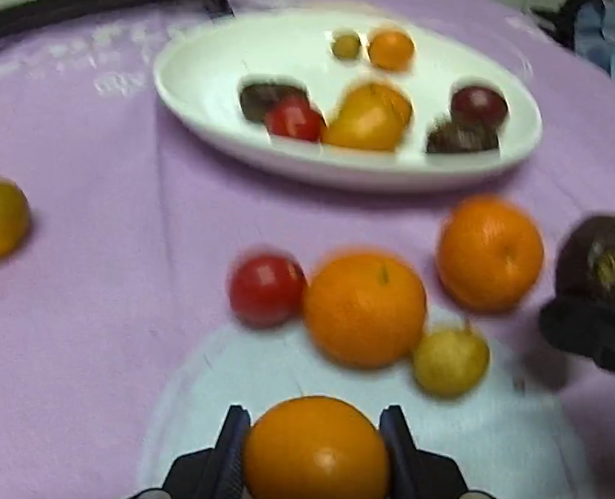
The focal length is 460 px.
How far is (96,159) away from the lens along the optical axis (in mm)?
241

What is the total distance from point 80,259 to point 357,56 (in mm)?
273

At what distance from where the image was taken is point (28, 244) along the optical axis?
19.3 centimetres

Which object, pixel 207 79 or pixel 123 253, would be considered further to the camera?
pixel 207 79

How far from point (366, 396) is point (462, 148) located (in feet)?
0.478

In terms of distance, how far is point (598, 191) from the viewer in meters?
0.261

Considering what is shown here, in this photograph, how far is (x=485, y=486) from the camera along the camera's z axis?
13.0cm

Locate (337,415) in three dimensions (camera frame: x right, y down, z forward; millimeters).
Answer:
(7, 38, 99)

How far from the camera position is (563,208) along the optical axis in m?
0.245

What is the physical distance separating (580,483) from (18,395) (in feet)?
0.699

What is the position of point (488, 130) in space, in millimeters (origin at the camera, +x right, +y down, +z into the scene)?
(102, -70, 239)

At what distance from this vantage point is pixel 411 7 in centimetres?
47.5

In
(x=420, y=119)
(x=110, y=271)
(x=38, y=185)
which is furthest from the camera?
(x=420, y=119)

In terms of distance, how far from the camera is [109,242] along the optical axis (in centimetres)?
19.7

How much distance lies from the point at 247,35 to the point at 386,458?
0.340 meters

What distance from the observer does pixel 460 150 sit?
23.1 cm

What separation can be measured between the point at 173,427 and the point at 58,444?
4.3cm

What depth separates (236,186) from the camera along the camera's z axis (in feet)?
0.751

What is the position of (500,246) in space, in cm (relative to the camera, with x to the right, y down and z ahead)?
(7.3, -0.2, 16.3)

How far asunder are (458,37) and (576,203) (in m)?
0.257

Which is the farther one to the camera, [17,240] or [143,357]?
[17,240]

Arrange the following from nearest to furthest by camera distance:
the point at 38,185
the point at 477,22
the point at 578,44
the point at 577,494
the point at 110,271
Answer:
1. the point at 577,494
2. the point at 110,271
3. the point at 38,185
4. the point at 477,22
5. the point at 578,44

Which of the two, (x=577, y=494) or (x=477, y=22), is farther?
(x=477, y=22)
